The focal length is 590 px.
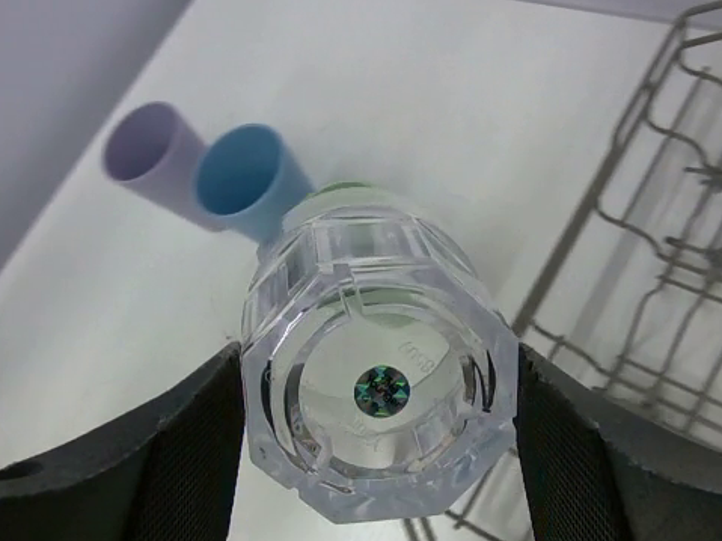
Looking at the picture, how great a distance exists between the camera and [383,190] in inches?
22.44

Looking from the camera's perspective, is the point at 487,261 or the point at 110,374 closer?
the point at 487,261

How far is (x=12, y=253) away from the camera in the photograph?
0.805 metres

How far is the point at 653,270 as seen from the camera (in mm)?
442

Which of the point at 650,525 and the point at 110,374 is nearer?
the point at 650,525

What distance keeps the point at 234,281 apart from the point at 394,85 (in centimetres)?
26.1

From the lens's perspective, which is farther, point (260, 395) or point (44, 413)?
point (44, 413)

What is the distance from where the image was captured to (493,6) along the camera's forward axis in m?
0.608

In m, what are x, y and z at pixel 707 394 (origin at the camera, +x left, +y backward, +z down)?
(-0.240, -0.393, 0.086)

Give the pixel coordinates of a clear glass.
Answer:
(361, 278)

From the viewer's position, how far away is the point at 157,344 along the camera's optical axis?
60.5cm

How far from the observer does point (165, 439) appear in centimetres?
9.2

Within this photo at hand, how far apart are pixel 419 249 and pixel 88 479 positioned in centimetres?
9.3

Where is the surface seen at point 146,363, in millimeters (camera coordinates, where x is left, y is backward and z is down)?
(215, -601, 94)

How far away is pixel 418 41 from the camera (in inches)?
24.75

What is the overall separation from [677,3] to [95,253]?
655 mm

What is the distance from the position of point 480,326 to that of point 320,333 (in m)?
0.036

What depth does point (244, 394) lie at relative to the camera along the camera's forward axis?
137mm
